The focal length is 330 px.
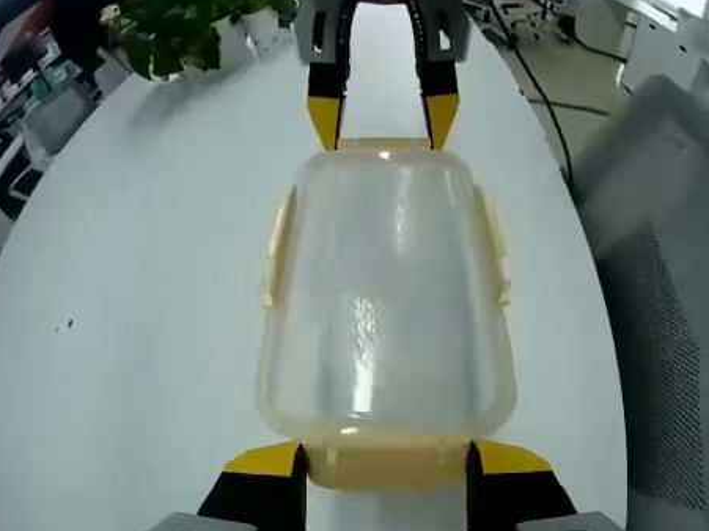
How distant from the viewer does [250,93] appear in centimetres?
50.8

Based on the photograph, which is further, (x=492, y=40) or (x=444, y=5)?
(x=492, y=40)

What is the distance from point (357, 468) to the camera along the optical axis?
104mm

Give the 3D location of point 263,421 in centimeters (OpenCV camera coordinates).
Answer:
(-7.2, 11.5, 22.5)

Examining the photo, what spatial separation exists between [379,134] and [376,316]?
0.302 m

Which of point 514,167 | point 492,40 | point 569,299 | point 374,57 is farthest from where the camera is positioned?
point 492,40

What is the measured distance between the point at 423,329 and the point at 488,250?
4.7 cm

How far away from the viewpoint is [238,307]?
28.1 centimetres

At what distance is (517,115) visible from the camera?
375 mm

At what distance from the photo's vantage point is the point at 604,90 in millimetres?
1786

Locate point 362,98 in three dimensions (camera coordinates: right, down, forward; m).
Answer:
(0.004, -0.237, 0.432)

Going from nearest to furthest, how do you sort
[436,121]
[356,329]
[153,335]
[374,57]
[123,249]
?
1. [356,329]
2. [436,121]
3. [153,335]
4. [123,249]
5. [374,57]

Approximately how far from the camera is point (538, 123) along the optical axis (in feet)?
1.197

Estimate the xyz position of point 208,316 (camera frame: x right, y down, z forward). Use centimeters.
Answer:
(-13.5, 4.4, 28.2)

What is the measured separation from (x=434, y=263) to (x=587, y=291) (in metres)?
0.189

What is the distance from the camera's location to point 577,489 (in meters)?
0.155

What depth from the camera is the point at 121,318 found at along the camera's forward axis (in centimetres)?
30.2

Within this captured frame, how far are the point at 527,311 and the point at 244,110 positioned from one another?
0.487 meters

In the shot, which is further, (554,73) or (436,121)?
(554,73)

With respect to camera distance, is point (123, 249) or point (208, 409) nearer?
point (208, 409)

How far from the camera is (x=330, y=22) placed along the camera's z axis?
6.02 inches

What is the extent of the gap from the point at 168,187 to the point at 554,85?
2.484 meters

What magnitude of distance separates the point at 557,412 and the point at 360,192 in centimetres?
20.1
